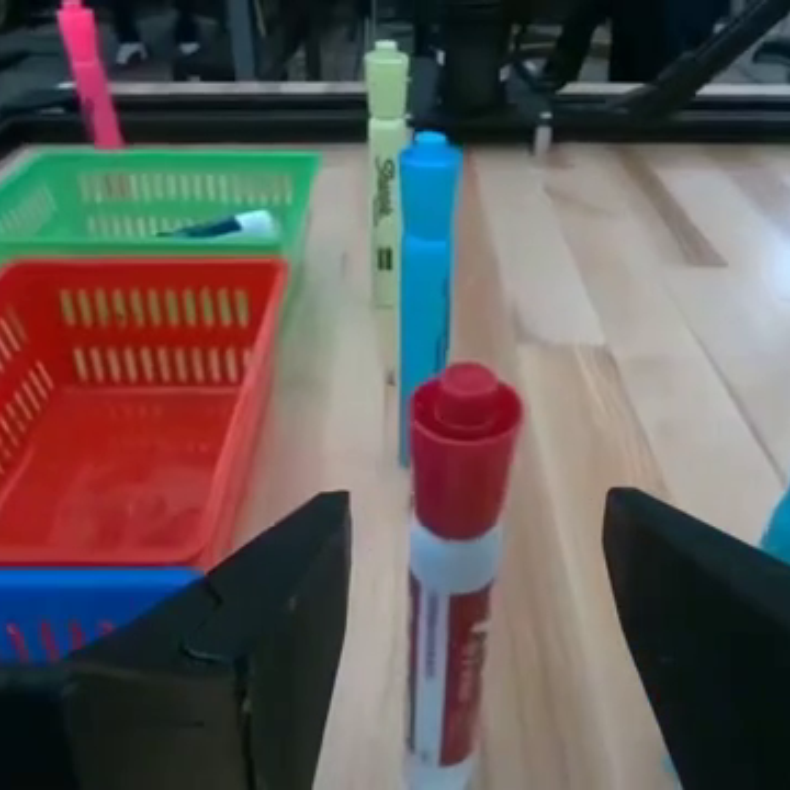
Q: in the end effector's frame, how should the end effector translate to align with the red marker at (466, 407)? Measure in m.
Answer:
Shift 0.003m to the left and 0.018m up.
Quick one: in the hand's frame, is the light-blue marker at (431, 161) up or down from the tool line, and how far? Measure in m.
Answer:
Offset is 0.051m up.
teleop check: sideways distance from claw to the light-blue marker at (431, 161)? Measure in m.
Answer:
Should be 0.007m to the left.
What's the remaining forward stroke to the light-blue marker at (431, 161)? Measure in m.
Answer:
0.117m from the fingertips.
